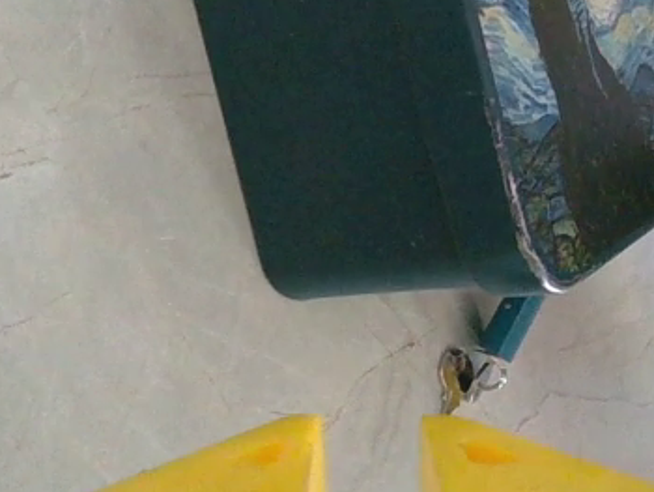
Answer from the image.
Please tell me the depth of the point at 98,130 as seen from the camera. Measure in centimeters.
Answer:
Approximately 15.5 centimeters.
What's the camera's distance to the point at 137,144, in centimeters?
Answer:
Somewhere near 16.1 centimeters.
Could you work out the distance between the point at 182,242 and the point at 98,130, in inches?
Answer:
I get 1.2 inches.
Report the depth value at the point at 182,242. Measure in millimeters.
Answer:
167 millimeters or so.
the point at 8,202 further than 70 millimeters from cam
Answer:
Yes.
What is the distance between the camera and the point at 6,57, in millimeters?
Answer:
That's 142 millimeters.
